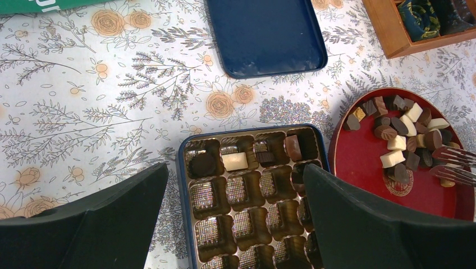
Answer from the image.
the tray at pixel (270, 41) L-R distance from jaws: 5.2cm to the right.
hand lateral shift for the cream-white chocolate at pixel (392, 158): 25.5cm to the right.
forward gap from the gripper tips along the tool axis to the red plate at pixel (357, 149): 15.6cm.
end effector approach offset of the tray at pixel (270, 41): 28.4cm.
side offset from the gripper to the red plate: 19.6cm to the right.
